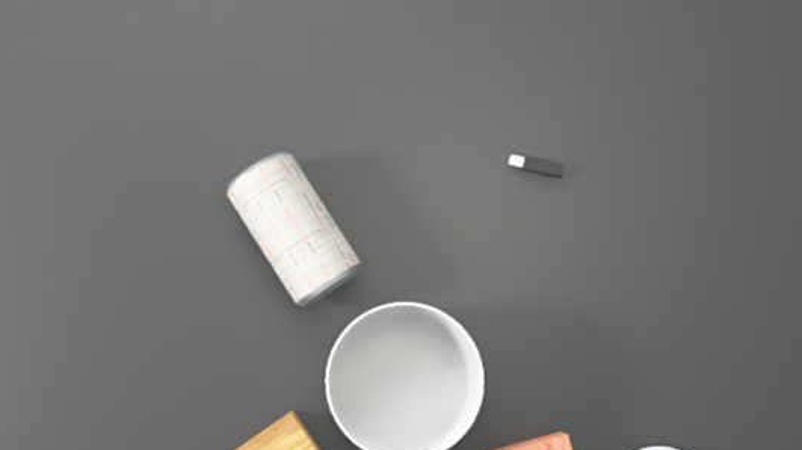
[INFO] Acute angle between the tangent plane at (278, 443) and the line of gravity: 90 deg
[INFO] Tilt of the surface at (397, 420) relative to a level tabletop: 0 deg
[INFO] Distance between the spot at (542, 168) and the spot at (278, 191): 23.9 centimetres
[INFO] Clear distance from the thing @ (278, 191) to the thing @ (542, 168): 16.3 centimetres
